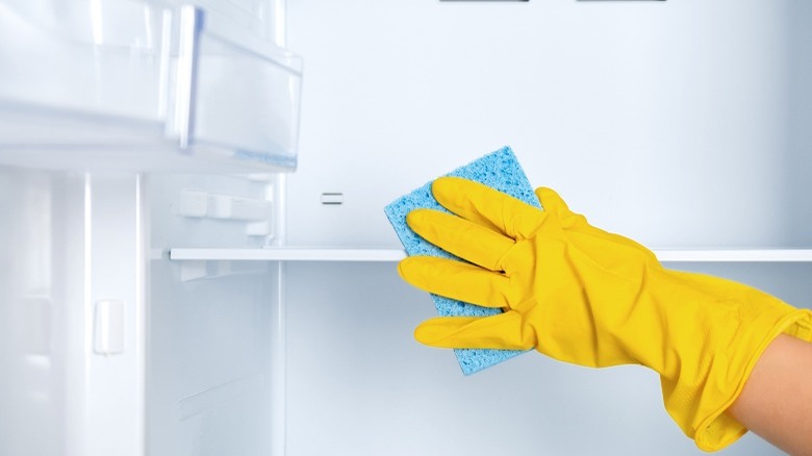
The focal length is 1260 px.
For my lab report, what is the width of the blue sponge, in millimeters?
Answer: 94 mm
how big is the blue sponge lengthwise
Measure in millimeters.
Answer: 133 mm
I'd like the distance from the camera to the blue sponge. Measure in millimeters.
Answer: 809 mm
